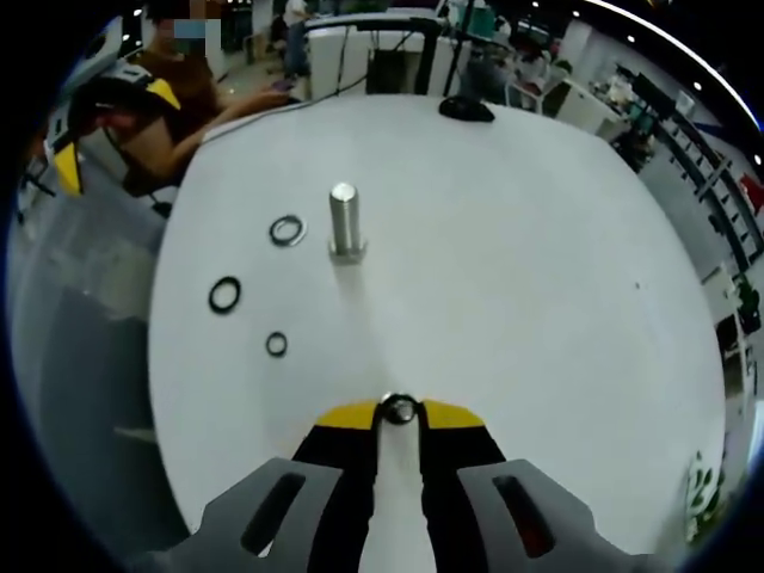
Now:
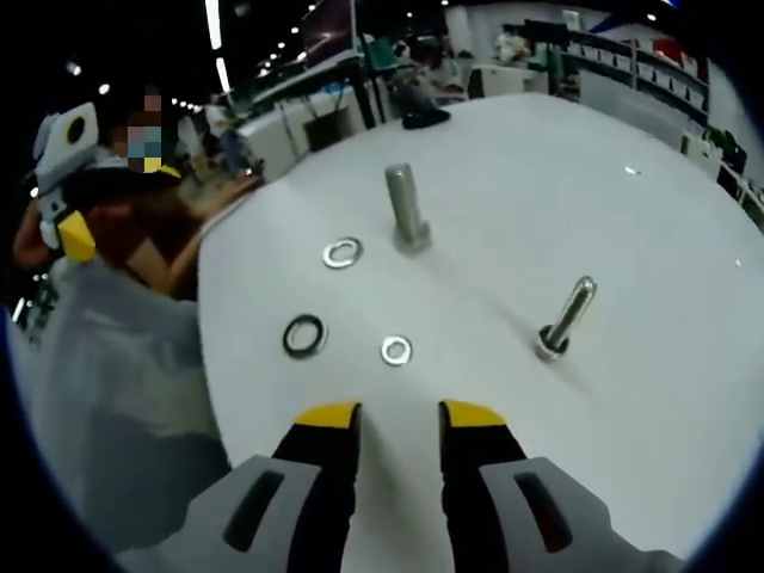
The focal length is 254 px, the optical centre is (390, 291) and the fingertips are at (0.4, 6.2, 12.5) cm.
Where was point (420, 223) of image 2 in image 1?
[358, 243]
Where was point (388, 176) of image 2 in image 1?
[333, 198]
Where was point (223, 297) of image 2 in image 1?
[188, 225]
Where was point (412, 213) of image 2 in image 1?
[350, 234]
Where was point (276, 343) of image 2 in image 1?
[205, 294]
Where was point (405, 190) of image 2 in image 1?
[347, 215]
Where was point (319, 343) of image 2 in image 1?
[234, 306]
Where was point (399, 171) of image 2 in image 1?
[346, 196]
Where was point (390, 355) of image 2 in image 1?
[273, 346]
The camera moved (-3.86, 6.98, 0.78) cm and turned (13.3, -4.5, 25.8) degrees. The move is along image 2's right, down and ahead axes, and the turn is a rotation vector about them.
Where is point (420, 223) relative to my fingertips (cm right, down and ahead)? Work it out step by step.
Same point in image 1: (358, 243)
Lens distortion: small
Corrected for the turn = (358, 243) rotated by (-13.3, 4.5, -25.8) degrees = (373, 315)
Shift in y = 315 − 223 = 92 px
Pixels from centre = 315 − 291 = 24 px
Depth = (focal length × move down − pixels from centre × move ahead) ÷ shift = (254 × 6.98 − 24 × 0.78) ÷ 92 = (1772.92 − 18.72) ÷ 92 = 1754.2 ÷ 92 = 19.1 cm
Right of the camera = (x − centre x) × depth ÷ focal length = (420 − 390) × 19.1 ÷ 254 = 2.3 cm
Down from the camera = (y − centre y) × depth ÷ focal length = (223 − 291) × 19.1 ÷ 254 = -5.1 cm
From the fingertips = (right, down, depth) − fingertips = (2.3, -5.1, 19.1) − (0.4, 6.2, 12.5) = (1.9, -11.3, 6.6) cm
Between the fingers? no
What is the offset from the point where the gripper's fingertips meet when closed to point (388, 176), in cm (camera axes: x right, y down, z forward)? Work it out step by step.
Same point in image 1: (333, 198)
Lens distortion: small
Corrected for the turn = (333, 198) rotated by (-13.3, 4.5, -25.8) degrees = (335, 287)
Shift in y = 287 − 176 = 111 px
Pixels from centre = 287 − 291 = -4 px
Depth = (focal length × move down − pixels from centre × move ahead) ÷ shift = (254 × 6.98 − (-4) × 0.78) ÷ 111 = (1772.92 − (-3.12)) ÷ 111 = 1776.04 ÷ 111 = 16.0 cm
Right of the camera ≈ -0.1 cm
Down from the camera ≈ -7.8 cm
From the fingertips = (right, down, depth) − fingertips = (-0.1, -7.8, 16.0) − (0.4, 6.2, 12.5) = (-0.5, -14.0, 3.5) cm
Between the fingers? no
